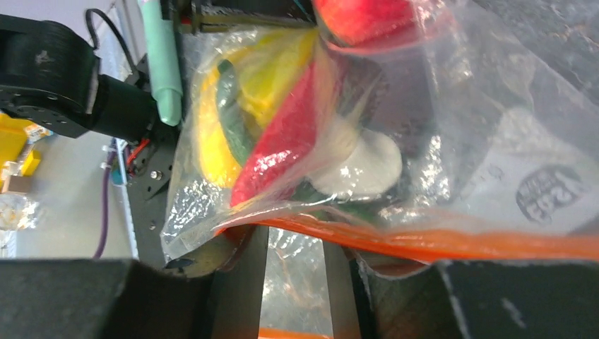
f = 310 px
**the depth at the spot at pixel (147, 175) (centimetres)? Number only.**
34.2

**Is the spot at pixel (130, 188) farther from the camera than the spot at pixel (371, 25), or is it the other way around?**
spot at pixel (130, 188)

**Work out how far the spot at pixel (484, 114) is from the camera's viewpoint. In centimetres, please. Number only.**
17.5

